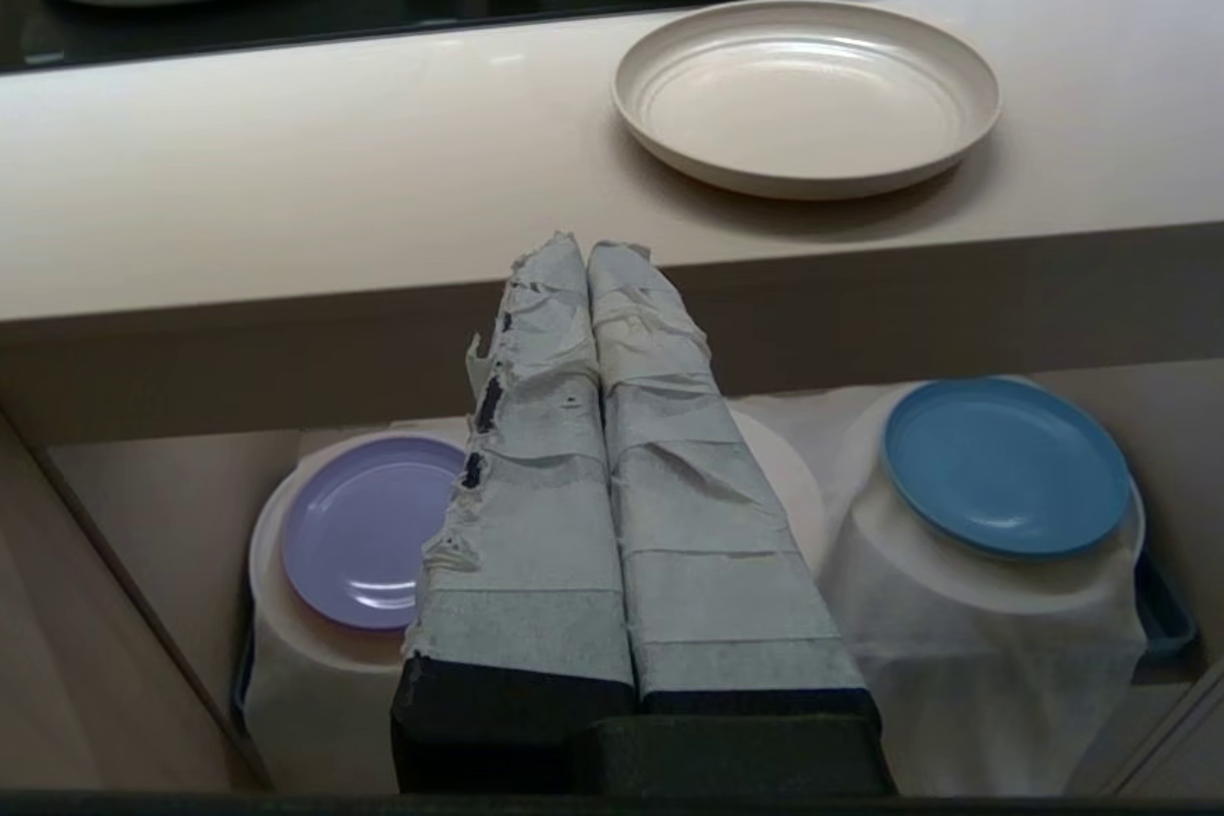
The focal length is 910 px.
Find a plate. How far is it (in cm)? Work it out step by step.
Location: (802, 98)
Opposite edges: (614, 99), (999, 99)
Apparent size = 999 - 614 = 385 px
Actual size ~ 19.8 cm
Distance = focal length * actual size / apparent size = 910 * 19.8 / 385 = 46.8 cm
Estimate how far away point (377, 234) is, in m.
0.456
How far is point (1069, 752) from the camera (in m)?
0.776
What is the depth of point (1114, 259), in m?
0.423
